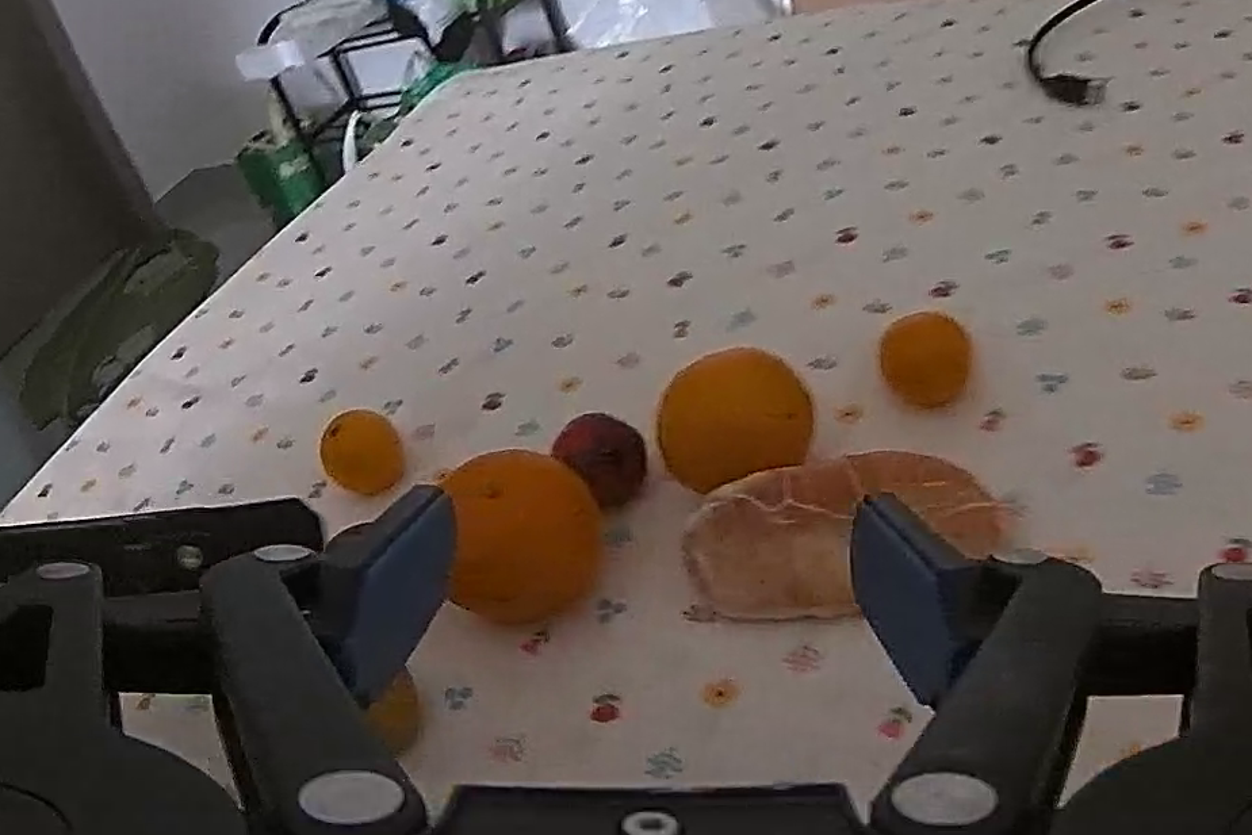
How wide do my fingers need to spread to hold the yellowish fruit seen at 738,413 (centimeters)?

approx. 4 cm

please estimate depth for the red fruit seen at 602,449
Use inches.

approx. 10 in

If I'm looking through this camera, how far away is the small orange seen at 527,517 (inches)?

approx. 9 in

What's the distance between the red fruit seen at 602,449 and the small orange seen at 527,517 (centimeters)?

approx. 4 cm

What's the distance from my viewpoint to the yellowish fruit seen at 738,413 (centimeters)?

approx. 23 cm

